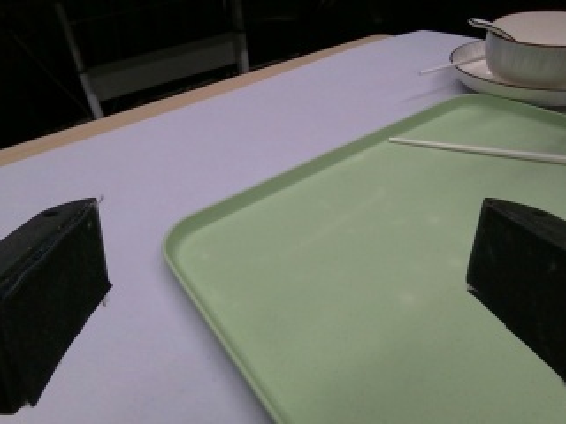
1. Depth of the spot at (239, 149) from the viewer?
I'd estimate 38.7 cm.
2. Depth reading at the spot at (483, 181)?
Estimated at 31.9 cm.
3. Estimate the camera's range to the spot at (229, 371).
It's roughly 20.0 cm from the lens.
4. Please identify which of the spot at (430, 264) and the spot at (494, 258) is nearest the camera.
The nearer one is the spot at (494, 258).
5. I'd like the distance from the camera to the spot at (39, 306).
Somewhere near 6.6 cm.
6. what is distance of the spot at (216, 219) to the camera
Depth: 29.5 cm.
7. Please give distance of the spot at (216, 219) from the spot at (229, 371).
Close to 12.5 cm.
